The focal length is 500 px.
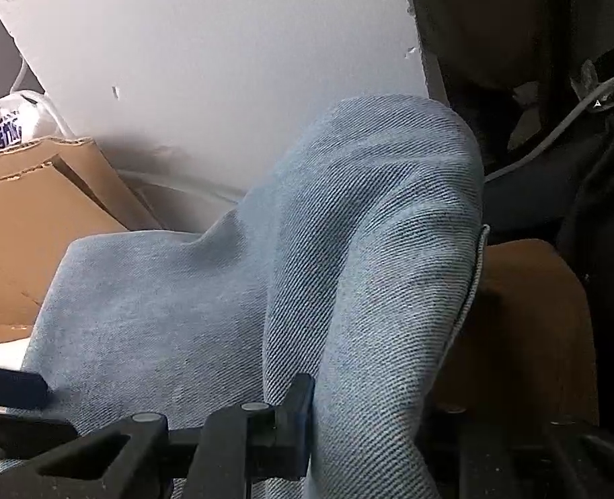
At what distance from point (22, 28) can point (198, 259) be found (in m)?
0.203

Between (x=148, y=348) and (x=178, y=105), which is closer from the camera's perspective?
(x=148, y=348)

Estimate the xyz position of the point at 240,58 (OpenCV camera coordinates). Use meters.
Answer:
(-0.038, -0.104, 0.258)

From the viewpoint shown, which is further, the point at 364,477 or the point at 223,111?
the point at 223,111

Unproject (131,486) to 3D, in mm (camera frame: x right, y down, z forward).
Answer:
(-28, 36, 68)

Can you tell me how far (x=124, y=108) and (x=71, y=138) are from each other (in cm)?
5.3

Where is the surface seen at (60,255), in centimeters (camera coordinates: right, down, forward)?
(-19.1, 0.3, 35.5)

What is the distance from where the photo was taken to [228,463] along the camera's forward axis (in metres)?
0.075

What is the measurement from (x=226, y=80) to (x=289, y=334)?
7.09 inches

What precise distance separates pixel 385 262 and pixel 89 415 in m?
0.127

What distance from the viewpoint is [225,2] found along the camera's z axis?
23.3 centimetres

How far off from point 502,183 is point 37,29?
0.314 m

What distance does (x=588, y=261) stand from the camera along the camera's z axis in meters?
0.258

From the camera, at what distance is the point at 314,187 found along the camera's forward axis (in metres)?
0.144

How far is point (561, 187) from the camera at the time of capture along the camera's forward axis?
11.02 inches

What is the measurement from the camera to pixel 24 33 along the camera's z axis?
24.8cm

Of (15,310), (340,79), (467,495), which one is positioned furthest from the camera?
(15,310)

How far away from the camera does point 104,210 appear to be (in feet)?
1.013

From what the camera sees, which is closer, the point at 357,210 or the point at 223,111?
the point at 357,210

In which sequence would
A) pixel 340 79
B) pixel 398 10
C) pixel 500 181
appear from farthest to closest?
pixel 500 181, pixel 340 79, pixel 398 10

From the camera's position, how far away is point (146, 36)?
0.822 ft

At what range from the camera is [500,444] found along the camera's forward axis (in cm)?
8.0

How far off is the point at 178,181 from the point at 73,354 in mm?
172
